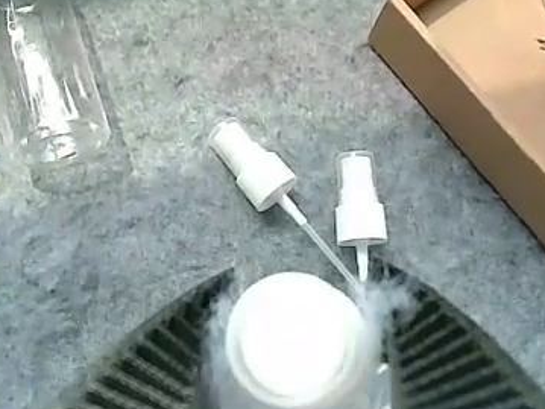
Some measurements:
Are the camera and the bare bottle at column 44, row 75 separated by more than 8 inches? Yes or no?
yes
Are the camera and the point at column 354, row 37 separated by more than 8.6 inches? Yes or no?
yes
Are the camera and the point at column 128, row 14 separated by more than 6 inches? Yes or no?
yes
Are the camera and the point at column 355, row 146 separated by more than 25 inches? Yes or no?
no
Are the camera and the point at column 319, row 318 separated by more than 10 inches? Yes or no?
no
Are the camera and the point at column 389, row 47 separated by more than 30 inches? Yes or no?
no
